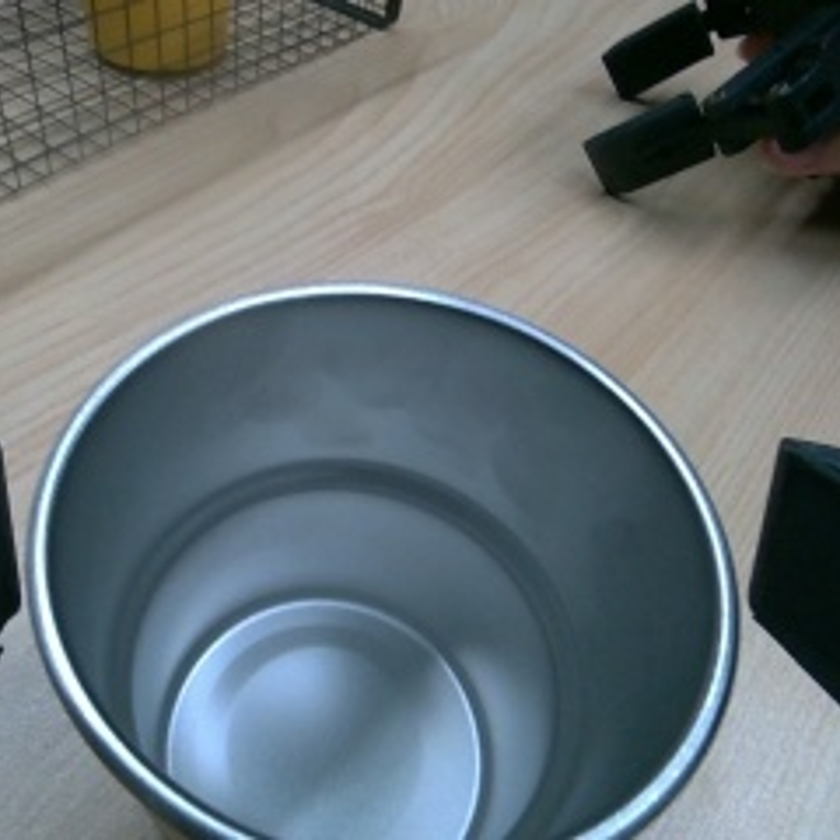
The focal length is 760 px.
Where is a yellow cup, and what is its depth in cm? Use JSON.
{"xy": [155, 36], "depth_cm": 30.6}
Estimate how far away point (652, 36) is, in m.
0.322
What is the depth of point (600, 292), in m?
0.251
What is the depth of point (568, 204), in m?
0.284
